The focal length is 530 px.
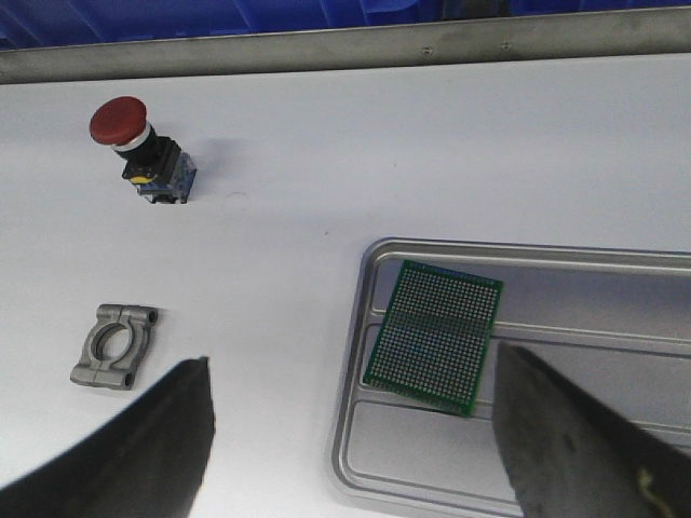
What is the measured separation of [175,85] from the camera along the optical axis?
18.14 inches

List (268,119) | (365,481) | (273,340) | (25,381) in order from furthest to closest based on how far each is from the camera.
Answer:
(268,119) → (25,381) → (273,340) → (365,481)

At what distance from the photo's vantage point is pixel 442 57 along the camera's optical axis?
40.6cm

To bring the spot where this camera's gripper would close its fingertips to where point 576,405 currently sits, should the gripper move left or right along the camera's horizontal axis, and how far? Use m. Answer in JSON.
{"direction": "right", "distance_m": 0.035}

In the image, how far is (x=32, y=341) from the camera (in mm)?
361

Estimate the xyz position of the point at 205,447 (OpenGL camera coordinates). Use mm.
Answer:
(-28, -41, -110)

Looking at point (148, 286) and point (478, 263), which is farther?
point (148, 286)

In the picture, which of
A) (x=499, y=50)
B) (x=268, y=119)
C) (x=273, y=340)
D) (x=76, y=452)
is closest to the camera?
(x=76, y=452)

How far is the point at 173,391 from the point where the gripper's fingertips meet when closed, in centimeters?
4.0

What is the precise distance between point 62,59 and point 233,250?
267 mm

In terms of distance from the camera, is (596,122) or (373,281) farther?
(596,122)

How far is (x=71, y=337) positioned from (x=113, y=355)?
39 mm

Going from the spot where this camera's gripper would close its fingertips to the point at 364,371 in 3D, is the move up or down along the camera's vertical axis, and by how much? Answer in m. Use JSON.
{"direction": "down", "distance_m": 0.038}

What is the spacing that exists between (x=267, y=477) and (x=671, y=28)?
1.234 feet

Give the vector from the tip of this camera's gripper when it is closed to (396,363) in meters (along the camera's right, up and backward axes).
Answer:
(0.027, -0.033, -0.179)

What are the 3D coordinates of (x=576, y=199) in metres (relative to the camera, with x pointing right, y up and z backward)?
(0.143, 0.029, -0.327)

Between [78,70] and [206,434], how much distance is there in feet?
1.553

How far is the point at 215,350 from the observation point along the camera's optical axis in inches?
12.92

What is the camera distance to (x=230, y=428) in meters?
0.302

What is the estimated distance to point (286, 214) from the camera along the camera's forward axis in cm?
36.9

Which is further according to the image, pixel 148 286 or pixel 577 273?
pixel 148 286

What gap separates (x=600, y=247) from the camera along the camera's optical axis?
0.307 meters

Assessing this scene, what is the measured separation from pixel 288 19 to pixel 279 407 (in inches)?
11.23

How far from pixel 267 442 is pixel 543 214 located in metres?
0.210

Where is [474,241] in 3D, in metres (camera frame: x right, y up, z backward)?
(0.081, 0.003, -0.327)

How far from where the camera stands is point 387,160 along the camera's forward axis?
373 mm

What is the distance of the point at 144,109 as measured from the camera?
1.113ft
